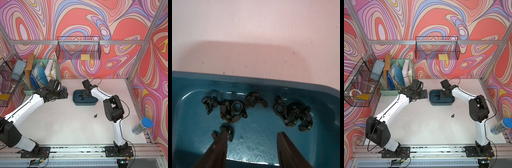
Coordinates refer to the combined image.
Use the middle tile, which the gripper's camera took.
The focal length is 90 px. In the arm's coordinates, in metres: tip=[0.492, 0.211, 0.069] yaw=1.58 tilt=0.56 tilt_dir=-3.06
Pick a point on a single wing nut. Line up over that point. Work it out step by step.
Single wing nut: pixel (228, 130)
Where the gripper would land: (256, 121)
Gap right in the image: about -0.043 m
Gap up in the image: about -0.014 m
Image right, in the arm's axes = (cos(yaw), sin(yaw)) = (cos(1.58), sin(1.58)) = (-0.009, 1.000)
Image up, in the arm's axes = (-sin(yaw), cos(yaw)) = (-1.000, -0.009)
Move = gap right * image right + gap up * image up = -0.043 * (-0.009, 1.000) + (-0.014) * (-1.000, -0.009) = (0.014, -0.043) m
Goal = tip + move = (0.492, 0.211) + (0.014, -0.043) = (0.506, 0.168) m
Length of the move = sqrt(0.014^2 + (-0.043)^2) = 0.045 m
Lined up before the move (within 0.02 m)? 0.045 >= 0.02, so no
